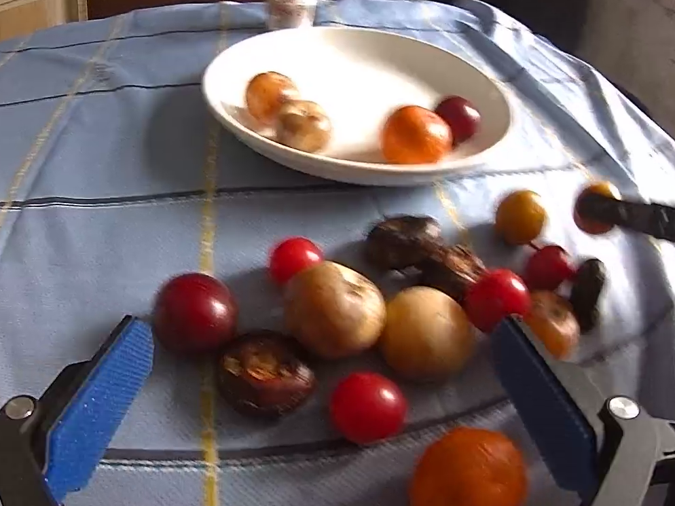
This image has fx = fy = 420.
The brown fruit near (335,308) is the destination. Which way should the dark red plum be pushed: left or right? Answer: right
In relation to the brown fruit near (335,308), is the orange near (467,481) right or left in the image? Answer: right
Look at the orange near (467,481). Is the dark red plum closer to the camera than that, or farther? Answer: farther
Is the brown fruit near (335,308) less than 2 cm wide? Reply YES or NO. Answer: NO
